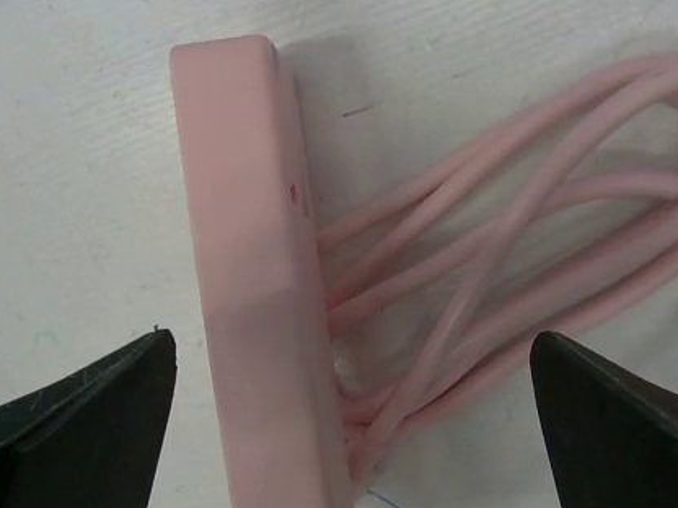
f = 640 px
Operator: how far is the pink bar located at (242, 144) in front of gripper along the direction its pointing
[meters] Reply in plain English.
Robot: In the gripper's forward direction, the gap from the tips to the pink bar located at (242, 144) measures 0.05 m.
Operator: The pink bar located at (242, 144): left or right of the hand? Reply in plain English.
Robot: For alignment with the pink bar located at (242, 144), the direction of travel is left.
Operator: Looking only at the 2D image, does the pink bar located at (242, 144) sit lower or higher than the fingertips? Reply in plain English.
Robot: In the 2D image, the pink bar located at (242, 144) appears higher than the fingertips.
